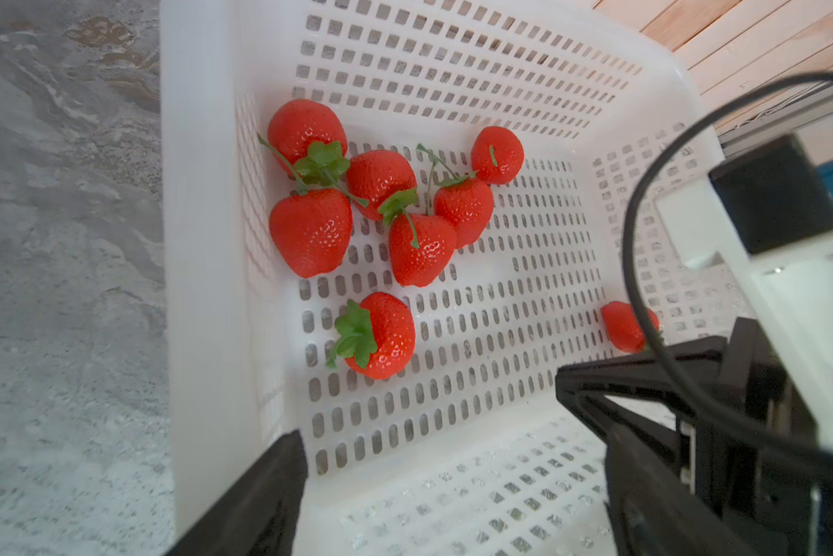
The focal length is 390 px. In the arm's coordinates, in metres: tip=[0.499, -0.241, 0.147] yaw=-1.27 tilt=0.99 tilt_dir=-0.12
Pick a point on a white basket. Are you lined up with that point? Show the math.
White basket: pixel (320, 3)
Where the gripper would land if lowered straight down: (329, 424)
Offset right in the image ~ -0.042 m
Offset up in the image ~ 0.161 m
Image right, in the arm's axes = (cos(yaw), sin(yaw)) = (cos(-1.27), sin(-1.27)) = (0.296, -0.955)
Image up, in the arm's axes = (-sin(yaw), cos(yaw)) = (0.955, 0.296)
Move = offset right * image right + offset up * image up = -0.042 * (0.296, -0.955) + 0.161 * (0.955, 0.296) = (0.141, 0.088) m
Target = tip + move = (0.499, -0.241) + (0.141, 0.088) = (0.640, -0.153) m
Distance to move = sqrt(0.141**2 + 0.088**2) = 0.166 m
Lined up (within 0.02 m)? 0.166 >= 0.02, so no
